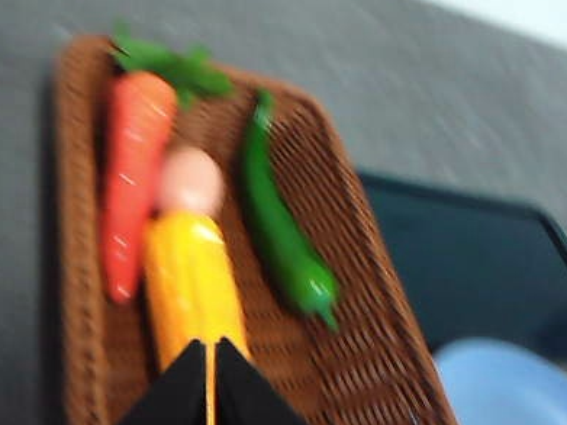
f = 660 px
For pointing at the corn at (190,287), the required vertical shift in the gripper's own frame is down.
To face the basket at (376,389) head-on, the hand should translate 8.9 centimetres right and 15.4 centimetres down.
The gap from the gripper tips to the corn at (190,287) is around 20.4 centimetres.
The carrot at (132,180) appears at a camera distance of 37.1 centimetres.
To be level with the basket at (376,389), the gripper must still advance 19.7 centimetres.
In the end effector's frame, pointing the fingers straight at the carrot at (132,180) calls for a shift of 4.5 centimetres left and 5.0 centimetres down.
